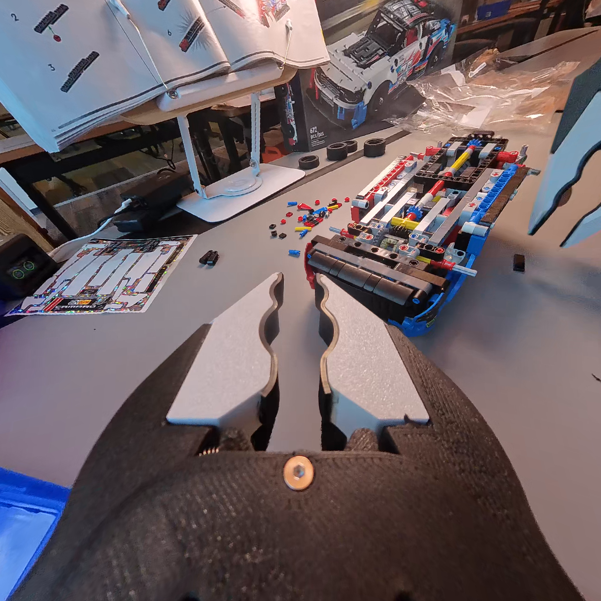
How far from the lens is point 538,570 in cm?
4.2

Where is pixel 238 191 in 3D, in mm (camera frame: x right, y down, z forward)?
(-116, -204, 472)

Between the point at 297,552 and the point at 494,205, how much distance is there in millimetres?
254

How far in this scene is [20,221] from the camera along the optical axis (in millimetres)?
1759

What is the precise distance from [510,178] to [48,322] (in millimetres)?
505

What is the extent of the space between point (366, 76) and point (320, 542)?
735 millimetres

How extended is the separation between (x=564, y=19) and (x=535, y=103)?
2776mm

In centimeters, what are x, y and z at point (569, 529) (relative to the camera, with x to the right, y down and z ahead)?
(13.1, 11.2, 12.3)

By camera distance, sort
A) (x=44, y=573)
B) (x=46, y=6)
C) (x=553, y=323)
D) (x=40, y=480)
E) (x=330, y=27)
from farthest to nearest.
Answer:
(x=330, y=27) > (x=46, y=6) > (x=553, y=323) > (x=40, y=480) > (x=44, y=573)

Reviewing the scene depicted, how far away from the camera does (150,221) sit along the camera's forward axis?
0.434 m

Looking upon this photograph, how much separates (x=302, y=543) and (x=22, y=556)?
0.729 ft

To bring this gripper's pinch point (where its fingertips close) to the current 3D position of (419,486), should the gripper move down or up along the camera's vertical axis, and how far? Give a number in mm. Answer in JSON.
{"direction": "down", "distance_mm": 50}

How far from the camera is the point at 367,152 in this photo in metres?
0.512

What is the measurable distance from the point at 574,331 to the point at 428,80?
62.3 centimetres

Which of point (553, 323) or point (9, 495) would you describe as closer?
point (9, 495)

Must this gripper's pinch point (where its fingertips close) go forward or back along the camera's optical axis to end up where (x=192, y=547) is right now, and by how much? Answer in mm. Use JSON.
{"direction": "back", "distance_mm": 112}

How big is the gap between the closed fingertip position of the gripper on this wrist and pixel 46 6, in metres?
0.387

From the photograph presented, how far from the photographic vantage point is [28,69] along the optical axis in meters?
0.252

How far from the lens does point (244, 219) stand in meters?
0.406

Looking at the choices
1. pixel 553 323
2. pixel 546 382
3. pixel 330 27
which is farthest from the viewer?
pixel 330 27

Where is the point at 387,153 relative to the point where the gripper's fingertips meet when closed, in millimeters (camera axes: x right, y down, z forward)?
(176, -283, 358)

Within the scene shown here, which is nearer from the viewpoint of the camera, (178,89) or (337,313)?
(337,313)

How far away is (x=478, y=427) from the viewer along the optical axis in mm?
62

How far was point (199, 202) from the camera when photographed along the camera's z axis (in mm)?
475

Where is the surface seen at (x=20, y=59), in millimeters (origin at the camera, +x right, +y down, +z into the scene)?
(-276, -237, 248)

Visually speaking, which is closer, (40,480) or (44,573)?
(44,573)

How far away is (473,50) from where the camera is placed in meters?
0.782
